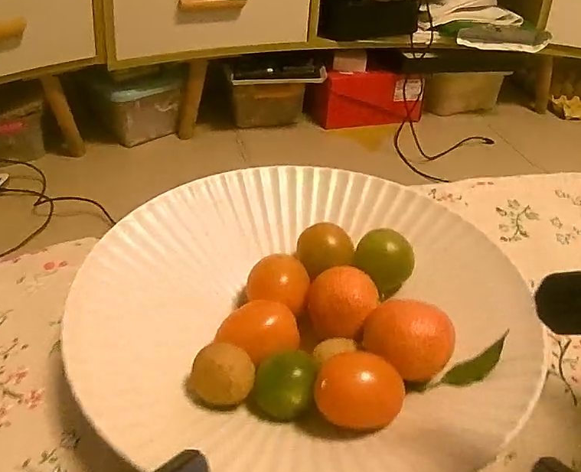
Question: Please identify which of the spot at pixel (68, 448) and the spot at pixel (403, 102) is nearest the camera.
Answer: spot at pixel (68, 448)

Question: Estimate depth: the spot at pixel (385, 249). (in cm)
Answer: 27

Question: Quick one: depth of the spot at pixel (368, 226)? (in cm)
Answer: 31

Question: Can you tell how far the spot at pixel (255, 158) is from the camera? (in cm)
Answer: 109

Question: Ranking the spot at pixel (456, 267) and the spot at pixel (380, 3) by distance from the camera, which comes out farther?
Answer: spot at pixel (380, 3)

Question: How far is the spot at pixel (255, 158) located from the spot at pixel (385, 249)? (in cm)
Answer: 84

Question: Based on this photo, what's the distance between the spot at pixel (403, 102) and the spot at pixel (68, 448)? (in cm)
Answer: 110

